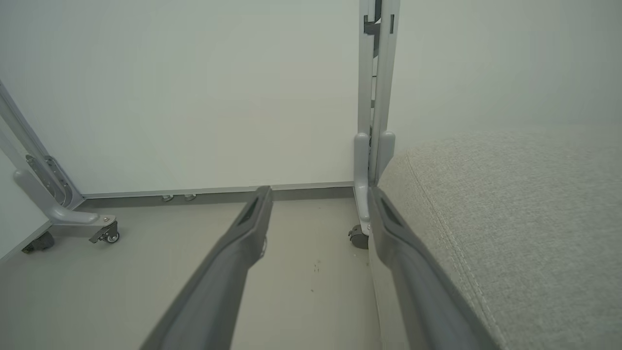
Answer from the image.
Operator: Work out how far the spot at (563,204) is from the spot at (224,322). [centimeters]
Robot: They're about 27.8cm apart.
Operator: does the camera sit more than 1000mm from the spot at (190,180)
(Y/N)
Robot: N
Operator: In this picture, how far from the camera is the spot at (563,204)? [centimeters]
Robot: It's 19.7cm away.
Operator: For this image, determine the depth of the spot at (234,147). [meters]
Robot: 0.679m, roughly.
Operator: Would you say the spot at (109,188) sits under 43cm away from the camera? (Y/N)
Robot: N
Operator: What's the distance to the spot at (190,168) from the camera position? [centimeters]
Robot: 72.5cm or so.
